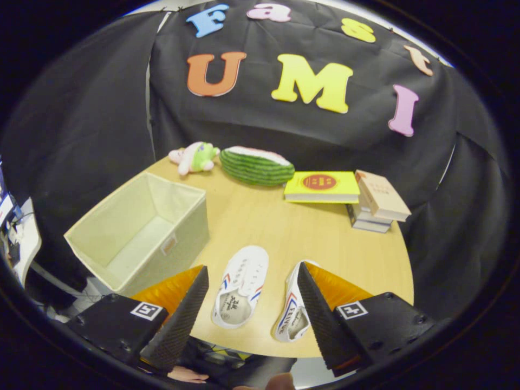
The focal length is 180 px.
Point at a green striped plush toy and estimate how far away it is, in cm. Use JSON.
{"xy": [258, 167], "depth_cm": 60.5}
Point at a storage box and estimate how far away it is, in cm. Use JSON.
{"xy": [138, 239], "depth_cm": 39.5}
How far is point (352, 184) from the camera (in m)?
0.53
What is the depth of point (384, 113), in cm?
49.0
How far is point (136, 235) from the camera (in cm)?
40.2
